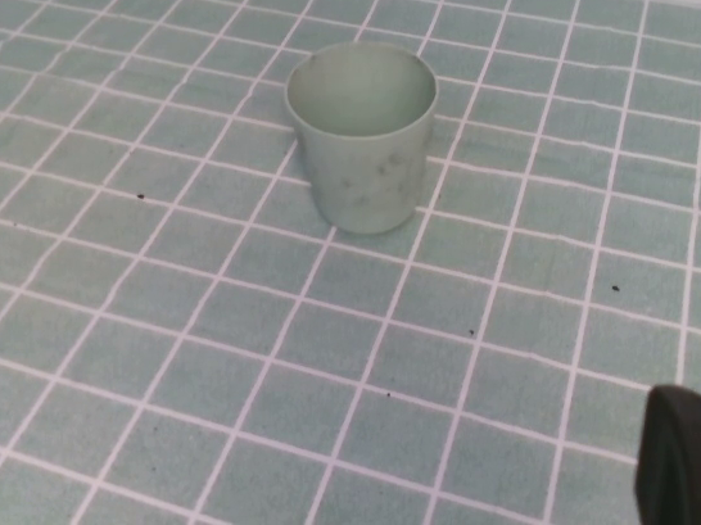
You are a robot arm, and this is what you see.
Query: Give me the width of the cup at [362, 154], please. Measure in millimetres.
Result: About 70 millimetres across.
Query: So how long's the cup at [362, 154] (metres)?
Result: close to 0.103 metres
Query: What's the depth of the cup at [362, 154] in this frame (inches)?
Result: About 14.7 inches.
